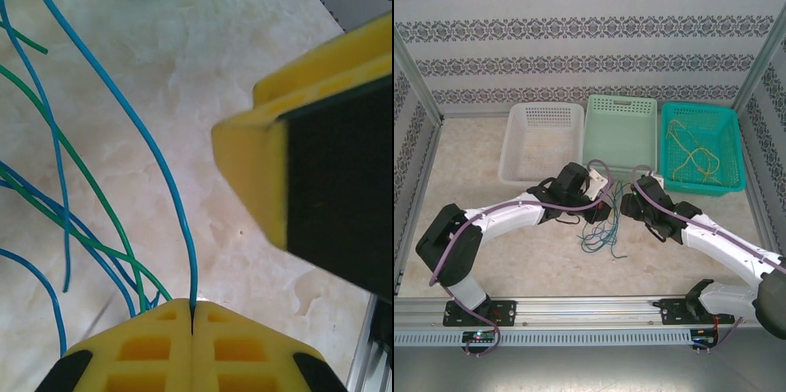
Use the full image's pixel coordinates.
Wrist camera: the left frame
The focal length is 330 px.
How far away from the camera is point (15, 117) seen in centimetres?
19.5

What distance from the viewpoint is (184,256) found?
8.93 inches

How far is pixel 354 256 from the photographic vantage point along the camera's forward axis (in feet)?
0.24

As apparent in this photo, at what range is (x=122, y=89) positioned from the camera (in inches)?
9.41

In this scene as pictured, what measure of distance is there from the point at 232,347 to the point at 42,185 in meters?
0.16

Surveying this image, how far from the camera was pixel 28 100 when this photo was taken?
0.20 m

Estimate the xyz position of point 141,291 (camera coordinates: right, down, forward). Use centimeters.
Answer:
(-3.3, 5.9, 19.7)

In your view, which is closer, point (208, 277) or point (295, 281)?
point (208, 277)

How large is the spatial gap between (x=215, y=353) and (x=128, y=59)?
234 millimetres

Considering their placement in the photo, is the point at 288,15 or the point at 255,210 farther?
the point at 288,15

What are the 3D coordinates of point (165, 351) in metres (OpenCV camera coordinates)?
(-0.007, 0.035, 0.072)

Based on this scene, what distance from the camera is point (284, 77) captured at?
12.9cm

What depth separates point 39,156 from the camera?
0.642 ft

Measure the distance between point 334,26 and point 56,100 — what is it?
15.48 inches

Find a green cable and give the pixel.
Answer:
(4, 173)

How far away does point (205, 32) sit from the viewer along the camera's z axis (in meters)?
0.30

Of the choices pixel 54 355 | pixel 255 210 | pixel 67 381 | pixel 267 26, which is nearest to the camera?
pixel 67 381

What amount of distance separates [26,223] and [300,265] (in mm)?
217
